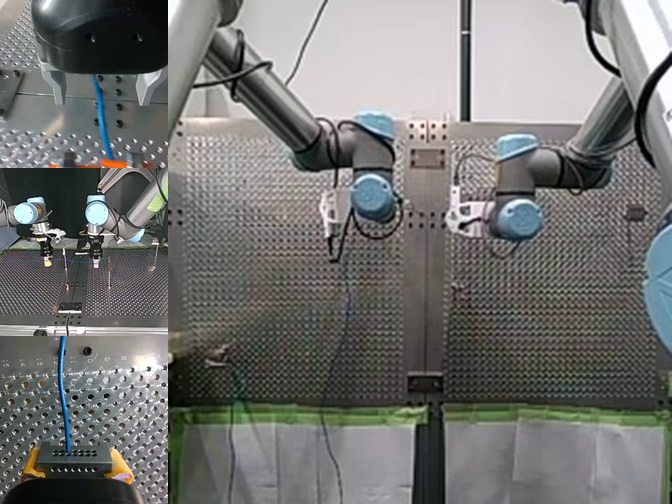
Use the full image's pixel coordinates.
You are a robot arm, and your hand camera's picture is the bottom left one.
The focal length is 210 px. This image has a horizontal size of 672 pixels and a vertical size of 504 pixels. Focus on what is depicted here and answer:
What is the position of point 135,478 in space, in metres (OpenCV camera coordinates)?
(0.074, 0.085, 0.309)

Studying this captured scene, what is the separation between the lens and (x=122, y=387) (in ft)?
0.875

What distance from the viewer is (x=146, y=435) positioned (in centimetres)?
28.8

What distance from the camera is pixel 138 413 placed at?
0.912ft

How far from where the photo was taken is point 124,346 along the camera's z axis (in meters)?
0.253

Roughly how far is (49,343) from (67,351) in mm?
22

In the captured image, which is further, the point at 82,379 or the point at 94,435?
the point at 94,435

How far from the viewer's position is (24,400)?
261 mm

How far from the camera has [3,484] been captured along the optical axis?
291 millimetres

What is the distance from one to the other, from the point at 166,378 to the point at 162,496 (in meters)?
0.173

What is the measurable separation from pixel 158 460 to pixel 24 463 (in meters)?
0.187

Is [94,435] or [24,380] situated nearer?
[24,380]

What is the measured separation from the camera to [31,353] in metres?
0.246

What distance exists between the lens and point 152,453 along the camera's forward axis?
0.297 meters

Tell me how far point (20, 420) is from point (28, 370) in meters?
0.063

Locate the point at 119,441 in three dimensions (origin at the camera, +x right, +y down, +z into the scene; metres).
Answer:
(0.048, 0.030, 0.288)

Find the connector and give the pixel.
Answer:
[74, 457]
